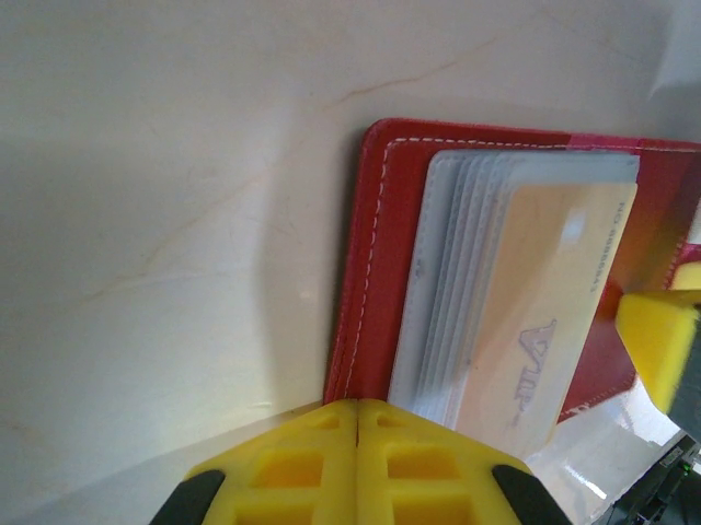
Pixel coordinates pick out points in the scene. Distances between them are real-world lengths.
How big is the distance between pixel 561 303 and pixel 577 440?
0.133 metres

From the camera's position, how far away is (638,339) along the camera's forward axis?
140 millimetres

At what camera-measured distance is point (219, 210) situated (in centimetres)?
6.2

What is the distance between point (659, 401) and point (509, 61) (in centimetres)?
11.4

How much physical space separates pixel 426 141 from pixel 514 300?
4.5 cm

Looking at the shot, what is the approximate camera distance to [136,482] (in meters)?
0.071

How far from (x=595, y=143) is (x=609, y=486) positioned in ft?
0.940

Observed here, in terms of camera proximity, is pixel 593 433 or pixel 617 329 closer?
pixel 617 329

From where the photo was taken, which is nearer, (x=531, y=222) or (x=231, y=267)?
(x=231, y=267)

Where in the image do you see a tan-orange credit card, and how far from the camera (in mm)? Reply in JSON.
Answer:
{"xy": [537, 295], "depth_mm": 102}

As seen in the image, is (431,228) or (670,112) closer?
(431,228)

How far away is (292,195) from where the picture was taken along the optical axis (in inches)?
2.68

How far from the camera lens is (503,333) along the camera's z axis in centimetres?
10.0

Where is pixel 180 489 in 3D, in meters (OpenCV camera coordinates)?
(-0.024, 0.032, 0.060)

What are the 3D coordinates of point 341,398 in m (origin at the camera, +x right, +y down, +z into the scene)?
(-0.002, 0.028, 0.087)

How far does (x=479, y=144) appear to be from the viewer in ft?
0.264

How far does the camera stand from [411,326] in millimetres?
85

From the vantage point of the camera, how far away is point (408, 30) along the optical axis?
0.228ft
